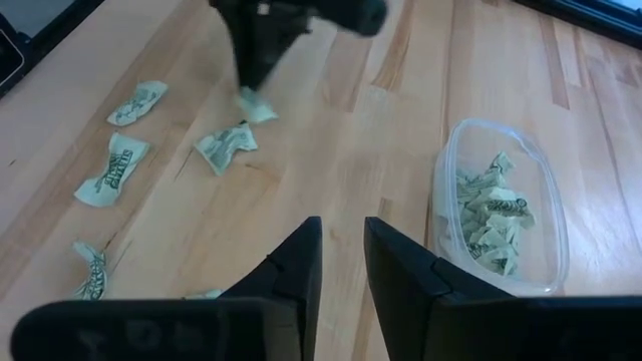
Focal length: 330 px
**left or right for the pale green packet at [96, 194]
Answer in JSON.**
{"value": "left"}

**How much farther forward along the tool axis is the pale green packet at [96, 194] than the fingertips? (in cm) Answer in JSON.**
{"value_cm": 11.6}

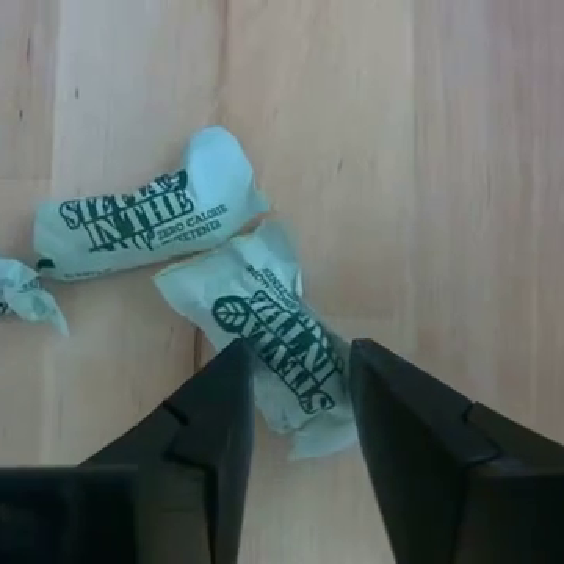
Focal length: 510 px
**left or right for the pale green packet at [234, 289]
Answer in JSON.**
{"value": "left"}

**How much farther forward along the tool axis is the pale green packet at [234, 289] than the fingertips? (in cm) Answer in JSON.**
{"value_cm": 0.7}

